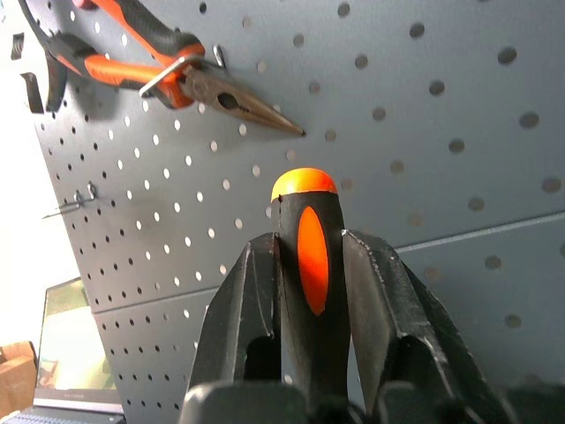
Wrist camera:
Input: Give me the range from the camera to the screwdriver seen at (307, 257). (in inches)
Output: 3.8
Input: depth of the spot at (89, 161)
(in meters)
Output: 0.291
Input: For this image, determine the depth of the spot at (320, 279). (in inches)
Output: 3.8
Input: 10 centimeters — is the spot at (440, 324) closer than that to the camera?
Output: Yes
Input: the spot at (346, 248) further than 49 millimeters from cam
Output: Yes
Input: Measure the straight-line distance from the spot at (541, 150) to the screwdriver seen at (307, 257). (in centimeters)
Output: 10.1
